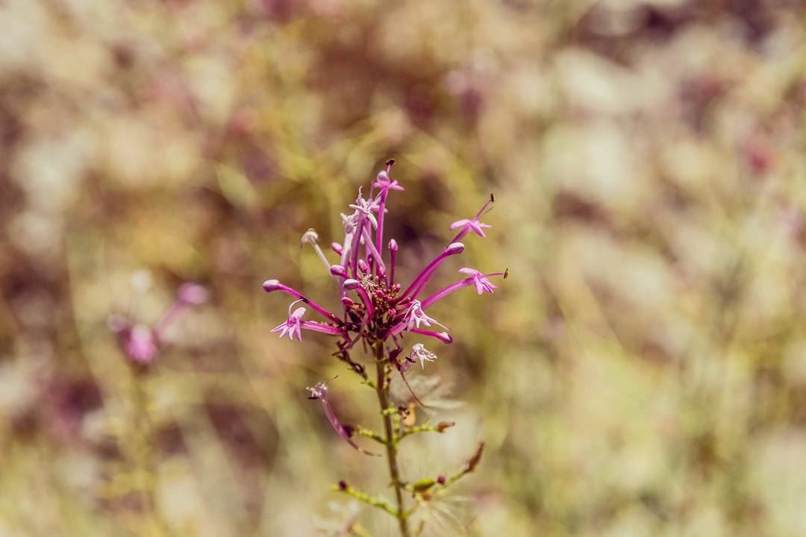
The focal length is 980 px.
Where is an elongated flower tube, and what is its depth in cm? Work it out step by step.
Pixel: (465, 283)
Endpoints: (422, 301), (505, 272)
Span in the image = sqrt((505 - 422)**2 + (301 - 272)**2) = 88 px
Real span ~ 1.8 cm
Depth = focal length * real span / span in the image = 980 * 1.8 / 88 = 20.0 cm
